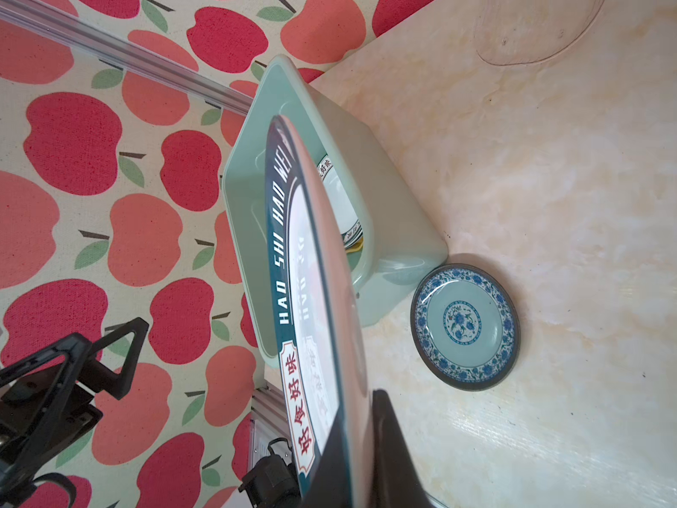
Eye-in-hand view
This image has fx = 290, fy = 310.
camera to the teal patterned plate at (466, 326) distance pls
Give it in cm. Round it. I'd say 38 centimetres.
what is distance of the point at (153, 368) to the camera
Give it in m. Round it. 0.68 metres.
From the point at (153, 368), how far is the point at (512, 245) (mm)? I get 754 millimetres.
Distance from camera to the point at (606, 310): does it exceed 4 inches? Yes.
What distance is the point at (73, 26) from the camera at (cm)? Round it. Approximately 58 centimetres.
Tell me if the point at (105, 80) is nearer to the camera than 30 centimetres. No.
